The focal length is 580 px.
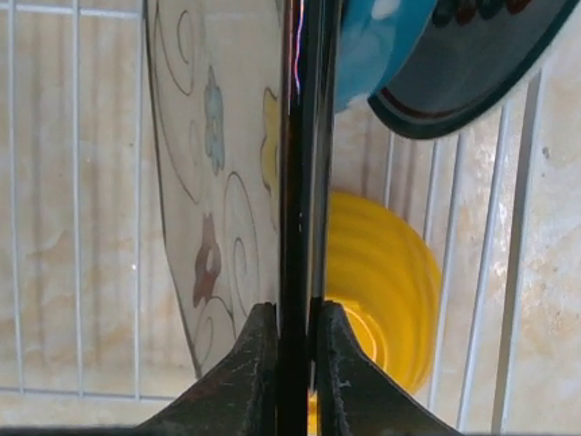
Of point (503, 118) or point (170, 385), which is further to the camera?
point (170, 385)

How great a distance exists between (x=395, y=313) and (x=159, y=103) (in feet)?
0.504

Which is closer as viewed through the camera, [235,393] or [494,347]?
[235,393]

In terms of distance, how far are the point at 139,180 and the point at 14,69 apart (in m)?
0.082

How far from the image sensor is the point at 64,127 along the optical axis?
0.305m

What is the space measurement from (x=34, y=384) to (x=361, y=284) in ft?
0.658

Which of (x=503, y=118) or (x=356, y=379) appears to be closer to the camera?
(x=356, y=379)

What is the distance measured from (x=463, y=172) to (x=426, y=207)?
0.026 metres

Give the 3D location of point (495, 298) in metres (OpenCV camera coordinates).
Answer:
(0.112, 0.044, 0.312)

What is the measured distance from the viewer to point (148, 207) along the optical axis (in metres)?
0.311

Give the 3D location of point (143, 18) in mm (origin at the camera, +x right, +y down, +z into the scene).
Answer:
(-72, -98, 293)

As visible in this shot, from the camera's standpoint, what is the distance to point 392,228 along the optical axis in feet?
0.922

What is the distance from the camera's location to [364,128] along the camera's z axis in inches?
11.77

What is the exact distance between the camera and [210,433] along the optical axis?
0.233ft

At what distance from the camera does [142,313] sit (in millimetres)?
320

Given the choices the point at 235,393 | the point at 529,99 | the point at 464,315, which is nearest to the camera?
the point at 235,393

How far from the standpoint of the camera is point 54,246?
31.6 cm

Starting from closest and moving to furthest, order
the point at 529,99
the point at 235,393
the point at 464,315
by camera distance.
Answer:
the point at 235,393 → the point at 529,99 → the point at 464,315

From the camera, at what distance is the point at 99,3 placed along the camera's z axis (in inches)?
11.58

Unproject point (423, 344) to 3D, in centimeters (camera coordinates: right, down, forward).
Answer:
(6.2, 5.9, 26.7)

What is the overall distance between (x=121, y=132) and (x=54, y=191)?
0.048m

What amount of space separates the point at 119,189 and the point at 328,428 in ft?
0.844

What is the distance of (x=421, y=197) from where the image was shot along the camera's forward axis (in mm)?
304
